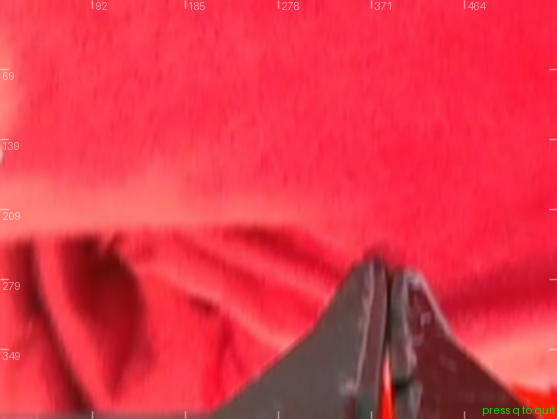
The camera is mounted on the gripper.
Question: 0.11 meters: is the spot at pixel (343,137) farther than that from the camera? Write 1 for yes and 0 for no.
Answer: 1

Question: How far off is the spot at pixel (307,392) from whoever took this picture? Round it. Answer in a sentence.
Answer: The z-distance from the camera to the spot at pixel (307,392) is 0.09 meters.

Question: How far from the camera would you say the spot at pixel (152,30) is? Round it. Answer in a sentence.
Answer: Looking through the camera, the spot at pixel (152,30) is about 0.19 meters away.

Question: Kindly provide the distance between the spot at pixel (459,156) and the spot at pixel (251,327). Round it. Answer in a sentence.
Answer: The spot at pixel (459,156) and the spot at pixel (251,327) are 0.07 meters apart.

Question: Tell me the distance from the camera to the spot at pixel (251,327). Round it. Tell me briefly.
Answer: The depth at the spot at pixel (251,327) is 0.21 meters.

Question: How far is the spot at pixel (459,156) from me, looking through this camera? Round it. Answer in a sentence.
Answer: From the viewpoint of this photo, the spot at pixel (459,156) is 0.20 meters away.

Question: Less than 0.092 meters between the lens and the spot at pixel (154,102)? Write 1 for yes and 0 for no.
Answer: 0

